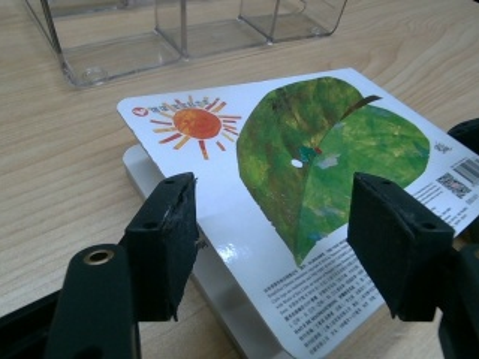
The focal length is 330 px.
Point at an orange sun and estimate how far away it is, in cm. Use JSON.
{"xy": [196, 121], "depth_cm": 16.1}
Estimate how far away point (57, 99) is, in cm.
20.0
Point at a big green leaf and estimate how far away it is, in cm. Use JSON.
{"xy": [330, 153], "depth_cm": 16.5}
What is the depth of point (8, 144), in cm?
17.3
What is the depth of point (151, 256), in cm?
7.0
